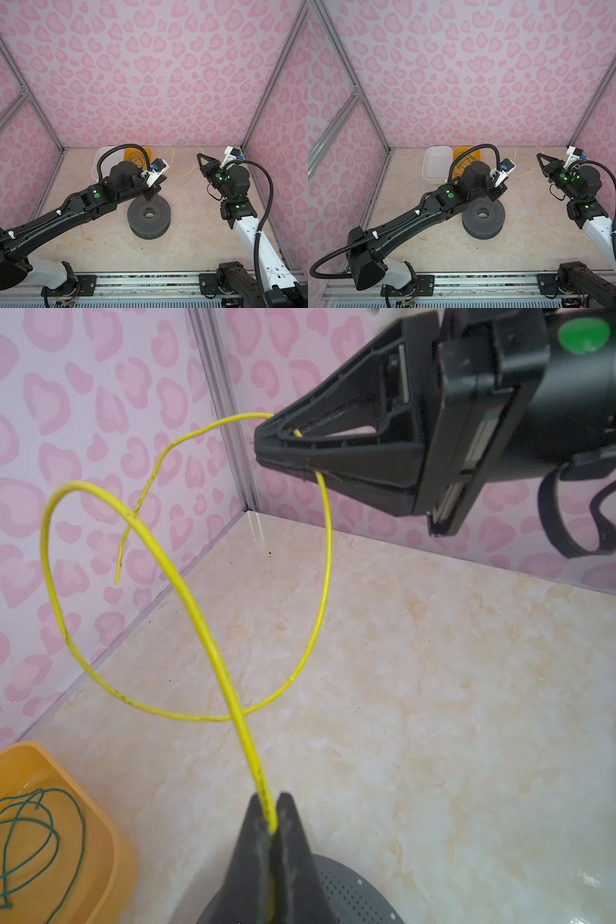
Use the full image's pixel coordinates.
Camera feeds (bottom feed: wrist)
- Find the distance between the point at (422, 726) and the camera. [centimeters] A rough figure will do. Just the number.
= 44
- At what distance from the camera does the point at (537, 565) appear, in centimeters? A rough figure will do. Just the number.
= 62
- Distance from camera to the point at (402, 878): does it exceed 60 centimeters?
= no
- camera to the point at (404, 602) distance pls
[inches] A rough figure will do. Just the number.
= 22
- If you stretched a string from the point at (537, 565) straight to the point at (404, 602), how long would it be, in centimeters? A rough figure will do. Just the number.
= 24
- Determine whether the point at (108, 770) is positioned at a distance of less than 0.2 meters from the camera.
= no
